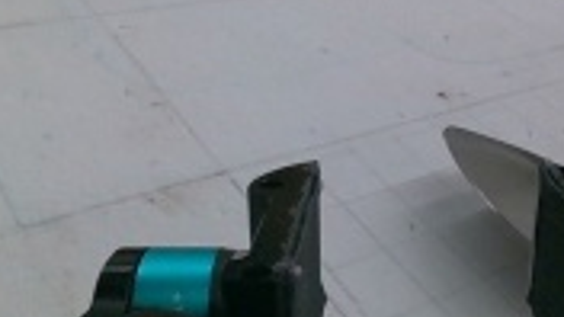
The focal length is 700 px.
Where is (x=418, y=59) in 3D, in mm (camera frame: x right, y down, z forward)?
(62, -45, 311)

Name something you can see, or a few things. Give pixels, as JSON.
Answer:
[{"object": "blade", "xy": [491, 177]}]

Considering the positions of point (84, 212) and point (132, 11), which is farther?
point (132, 11)

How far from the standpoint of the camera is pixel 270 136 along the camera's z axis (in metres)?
0.25

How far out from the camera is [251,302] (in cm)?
7.4

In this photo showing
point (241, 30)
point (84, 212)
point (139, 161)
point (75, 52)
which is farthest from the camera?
point (241, 30)

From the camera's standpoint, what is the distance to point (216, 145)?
243mm

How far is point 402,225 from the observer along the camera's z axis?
0.21 m

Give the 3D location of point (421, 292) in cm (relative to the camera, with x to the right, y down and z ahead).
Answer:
(4.0, 3.8, 19.1)

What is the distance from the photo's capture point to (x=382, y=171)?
0.24m

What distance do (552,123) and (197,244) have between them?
0.16 metres

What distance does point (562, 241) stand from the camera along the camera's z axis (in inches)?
3.62

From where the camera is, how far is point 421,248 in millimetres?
206

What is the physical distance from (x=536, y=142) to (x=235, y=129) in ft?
0.38

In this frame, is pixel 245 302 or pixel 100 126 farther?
pixel 100 126

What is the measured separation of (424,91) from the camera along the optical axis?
11.31 inches

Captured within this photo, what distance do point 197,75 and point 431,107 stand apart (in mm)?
94

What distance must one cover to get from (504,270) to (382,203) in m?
0.04
